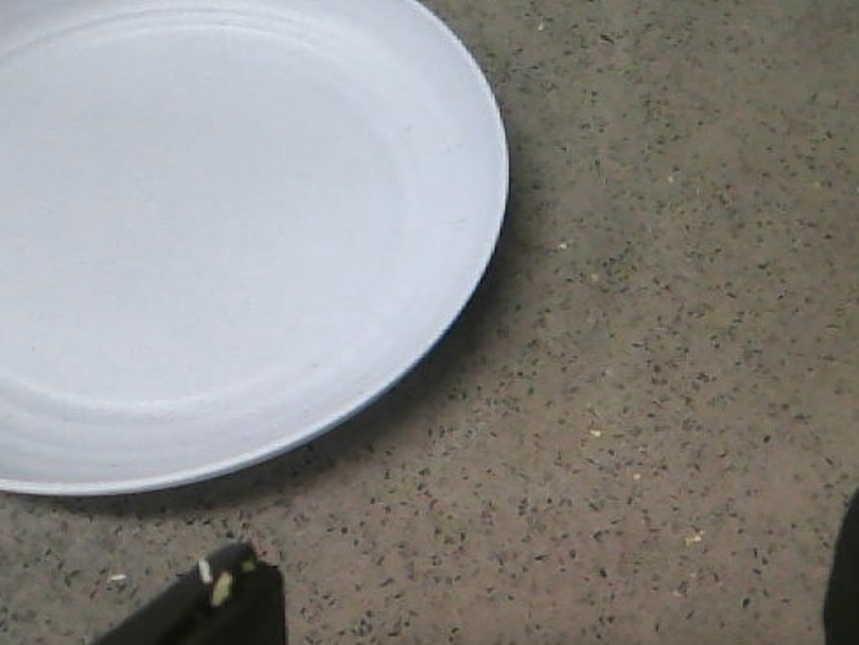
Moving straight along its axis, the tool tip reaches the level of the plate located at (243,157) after 22.2 cm.
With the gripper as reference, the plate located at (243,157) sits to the left.
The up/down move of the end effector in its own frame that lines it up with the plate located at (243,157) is 2.9 cm up.
